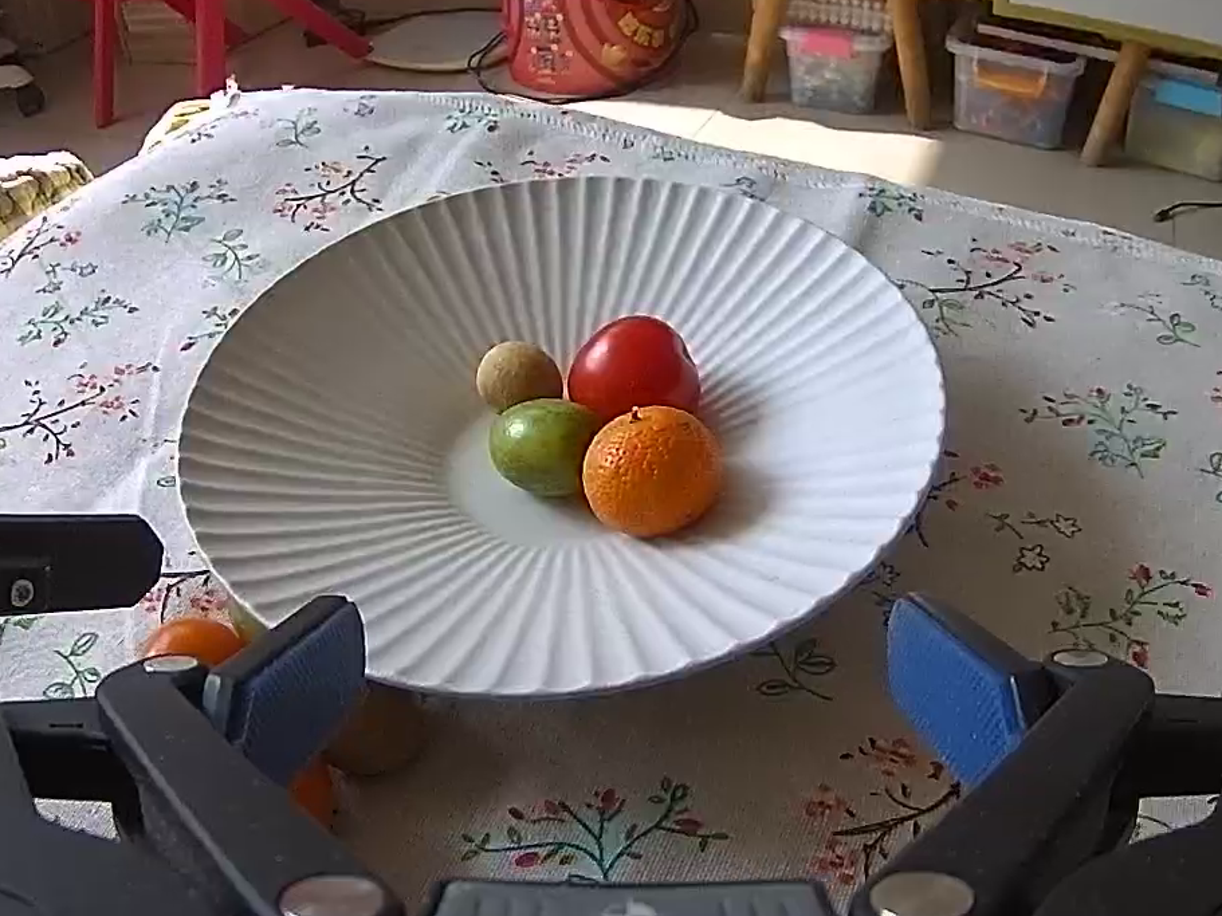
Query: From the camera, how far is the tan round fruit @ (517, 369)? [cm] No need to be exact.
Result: 29 cm.
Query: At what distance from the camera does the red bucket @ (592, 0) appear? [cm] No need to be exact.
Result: 122 cm.
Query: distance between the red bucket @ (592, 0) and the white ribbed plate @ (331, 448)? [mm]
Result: 1070 mm.
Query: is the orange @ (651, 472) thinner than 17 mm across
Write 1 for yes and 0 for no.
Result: 0
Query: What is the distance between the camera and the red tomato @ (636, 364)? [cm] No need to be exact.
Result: 28 cm.
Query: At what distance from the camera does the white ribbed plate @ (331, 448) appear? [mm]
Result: 276 mm.
